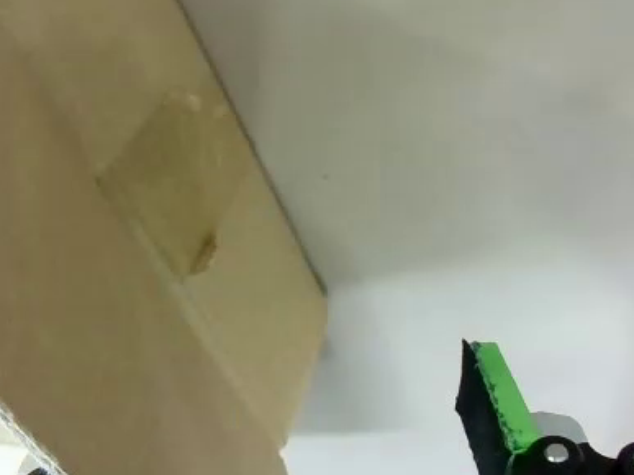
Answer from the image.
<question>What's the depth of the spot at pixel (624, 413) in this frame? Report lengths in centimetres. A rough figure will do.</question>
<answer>34 centimetres, roughly.</answer>
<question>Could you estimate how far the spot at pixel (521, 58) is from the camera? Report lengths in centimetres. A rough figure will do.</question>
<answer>Estimated at 23 centimetres.</answer>
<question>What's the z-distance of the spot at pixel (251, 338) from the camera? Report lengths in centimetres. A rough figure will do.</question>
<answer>Roughly 25 centimetres from the viewpoint.</answer>
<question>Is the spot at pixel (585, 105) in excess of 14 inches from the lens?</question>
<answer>no</answer>
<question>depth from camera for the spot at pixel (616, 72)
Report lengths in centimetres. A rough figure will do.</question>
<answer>Its depth is about 22 centimetres.</answer>
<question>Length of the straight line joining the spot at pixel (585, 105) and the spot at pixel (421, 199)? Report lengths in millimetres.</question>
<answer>90 millimetres</answer>
